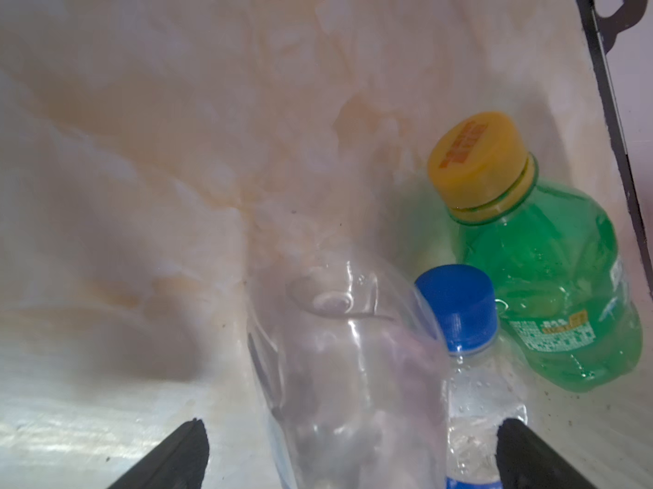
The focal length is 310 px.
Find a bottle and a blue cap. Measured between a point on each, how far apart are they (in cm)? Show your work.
Bottle: at (536, 231), depth ~ 11.3 cm
Blue cap: at (456, 289), depth ~ 11.5 cm
Gap in the image plane ~ 3.4 cm
Depth gap = 11.5 - 11.3 = 0.2 cm
Distance = sqrt(gap in the image plane**2 + depth gap**2) = sqrt(3.4**2 + 0.2**2) = 3.4 cm
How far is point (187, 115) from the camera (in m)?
0.085
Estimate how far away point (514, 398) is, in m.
0.123
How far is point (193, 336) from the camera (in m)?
0.104
